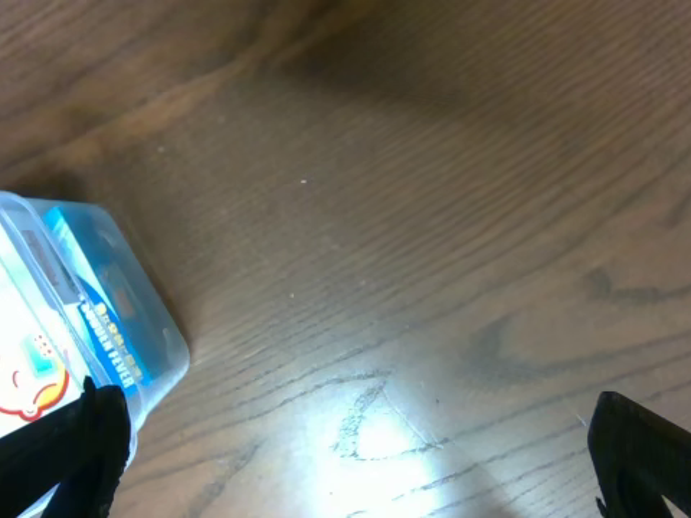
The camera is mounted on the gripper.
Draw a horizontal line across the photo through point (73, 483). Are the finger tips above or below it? above
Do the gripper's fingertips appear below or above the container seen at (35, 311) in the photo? below
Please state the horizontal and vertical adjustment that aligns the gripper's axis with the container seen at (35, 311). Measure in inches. 5.5in to the left and 1.3in down
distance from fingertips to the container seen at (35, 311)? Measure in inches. approx. 6.8in
